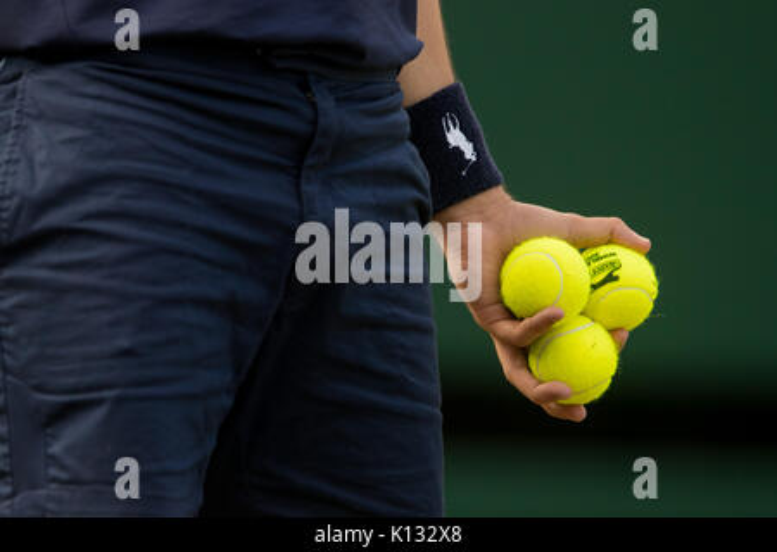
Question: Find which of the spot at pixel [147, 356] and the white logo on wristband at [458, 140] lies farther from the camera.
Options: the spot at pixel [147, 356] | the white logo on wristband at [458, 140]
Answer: the white logo on wristband at [458, 140]

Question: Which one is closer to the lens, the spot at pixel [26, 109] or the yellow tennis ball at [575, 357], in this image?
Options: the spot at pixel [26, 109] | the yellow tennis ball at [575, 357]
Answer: the spot at pixel [26, 109]

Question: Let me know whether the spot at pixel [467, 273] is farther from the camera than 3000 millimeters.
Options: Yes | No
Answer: No

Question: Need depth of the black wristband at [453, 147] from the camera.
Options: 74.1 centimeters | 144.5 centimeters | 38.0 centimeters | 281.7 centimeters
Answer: 144.5 centimeters

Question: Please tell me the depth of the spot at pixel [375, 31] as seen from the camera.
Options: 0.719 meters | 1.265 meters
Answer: 1.265 meters

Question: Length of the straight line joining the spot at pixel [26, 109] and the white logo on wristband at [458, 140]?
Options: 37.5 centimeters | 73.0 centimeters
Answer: 37.5 centimeters

